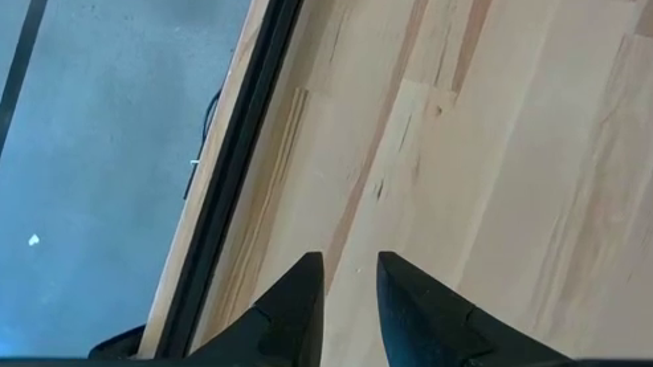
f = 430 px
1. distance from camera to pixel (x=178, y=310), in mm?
around 349 mm
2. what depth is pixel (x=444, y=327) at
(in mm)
around 67 mm
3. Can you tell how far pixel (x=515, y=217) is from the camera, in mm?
around 309 mm
